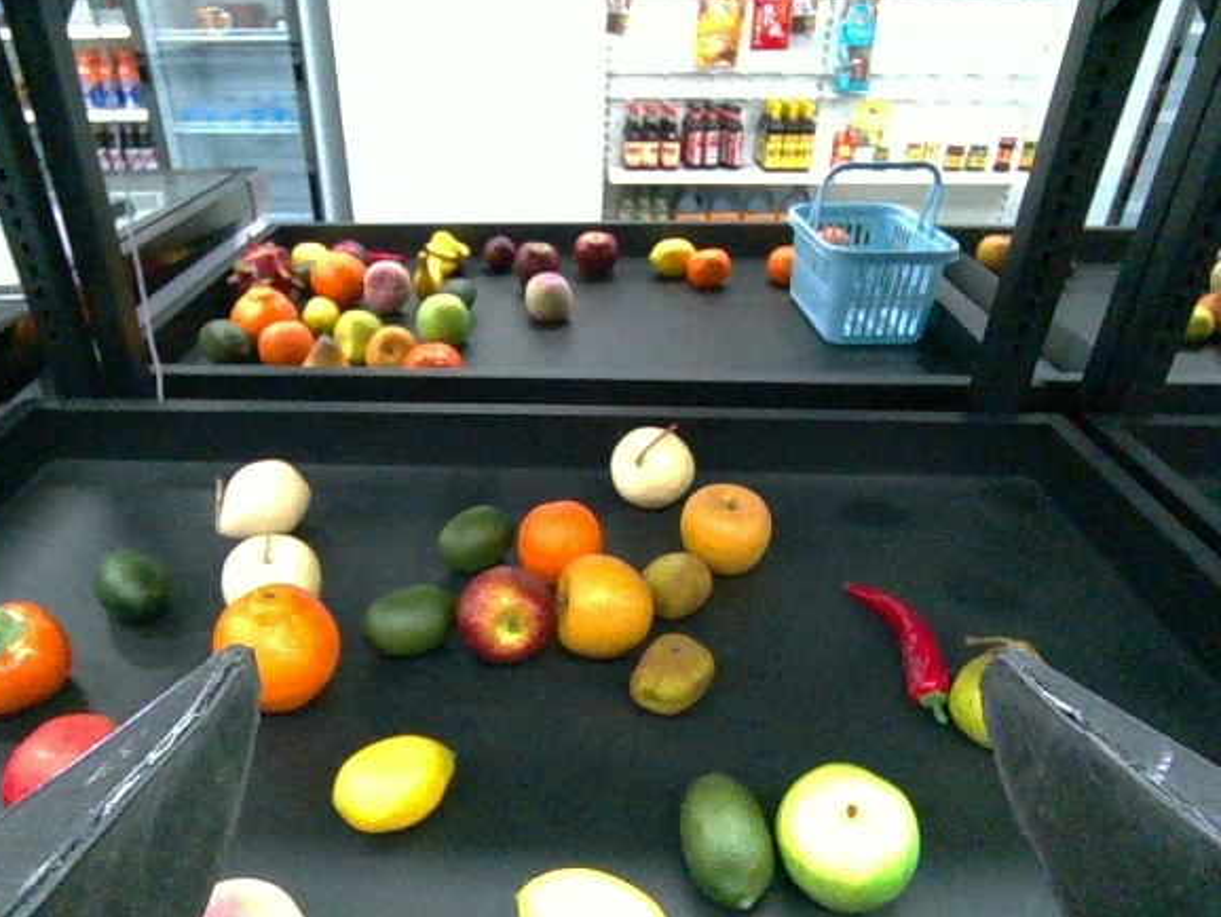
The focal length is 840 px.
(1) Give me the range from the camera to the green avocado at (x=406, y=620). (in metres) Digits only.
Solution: 0.690
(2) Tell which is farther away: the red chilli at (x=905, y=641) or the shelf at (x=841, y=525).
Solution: shelf
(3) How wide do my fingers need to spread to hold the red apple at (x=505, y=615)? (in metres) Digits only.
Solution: 0.079
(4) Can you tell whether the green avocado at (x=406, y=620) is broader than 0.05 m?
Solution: Yes
